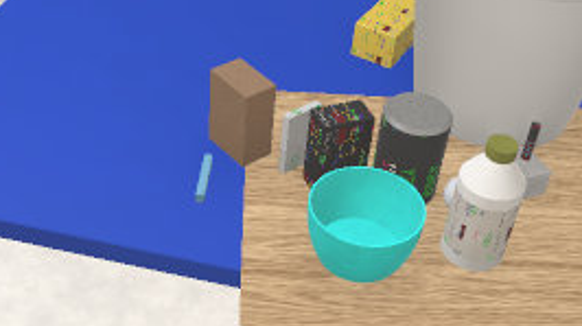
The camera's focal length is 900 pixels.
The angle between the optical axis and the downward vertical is 50°.
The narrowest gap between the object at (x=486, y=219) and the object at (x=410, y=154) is 41 mm.
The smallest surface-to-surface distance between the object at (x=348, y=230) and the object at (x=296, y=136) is 81 mm.
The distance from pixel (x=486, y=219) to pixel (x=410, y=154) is 109 mm.
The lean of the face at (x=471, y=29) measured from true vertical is 6°.
